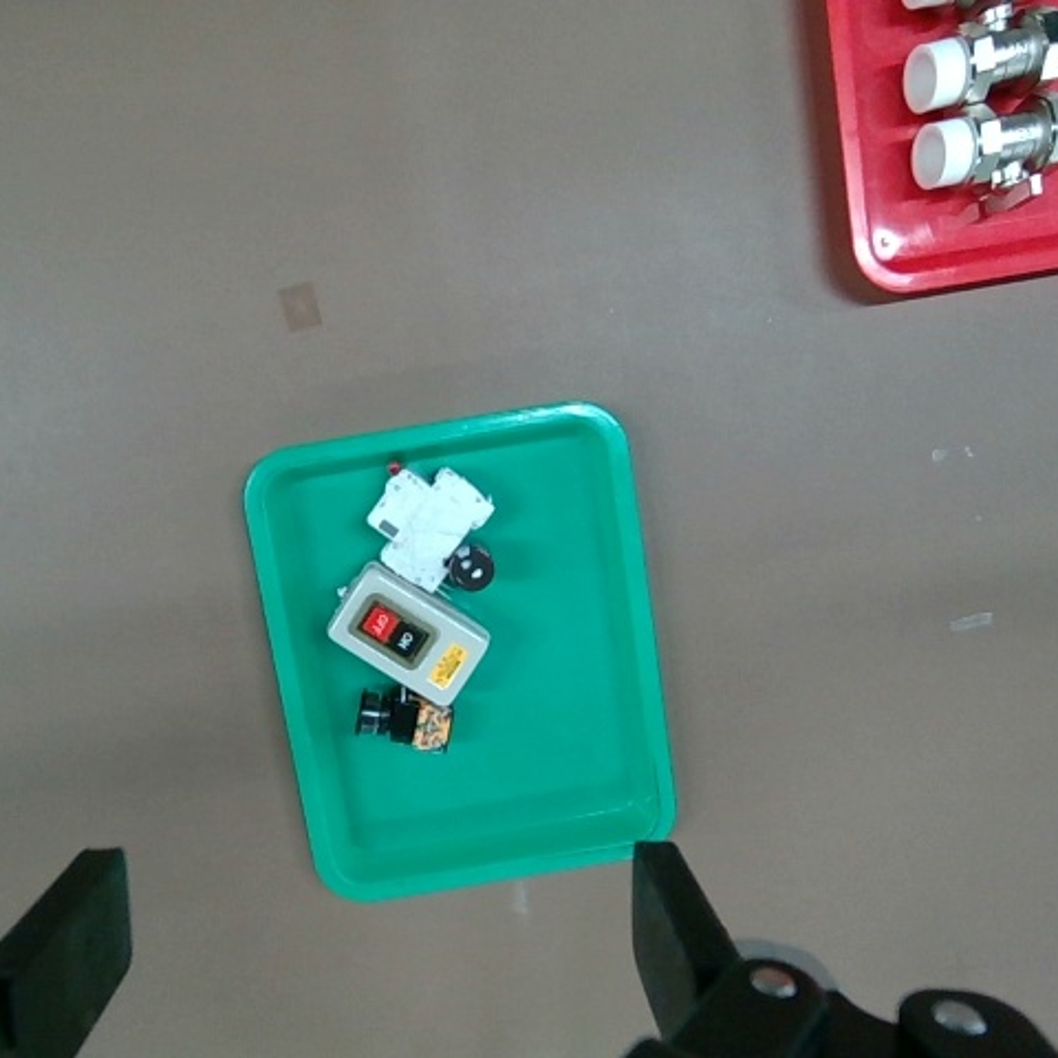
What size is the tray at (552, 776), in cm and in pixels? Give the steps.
True size: about 33.0 cm
Edge pixels: (428, 426), (503, 879)
Apparent size = sqrt((503 - 428)^2 + (879 - 426)^2) = 459 px
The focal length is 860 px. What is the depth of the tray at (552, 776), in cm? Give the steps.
Distance from the camera = focal length * true size / apparent size = 860 * 33.0 / 459 = 61.8 cm
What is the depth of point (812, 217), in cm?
58.7
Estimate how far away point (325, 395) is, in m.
0.596
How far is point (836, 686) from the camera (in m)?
0.632
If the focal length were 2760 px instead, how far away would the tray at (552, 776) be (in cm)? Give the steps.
Distance from the camera = focal length * true size / apparent size = 2760 * 33.0 / 459 = 198.4 cm
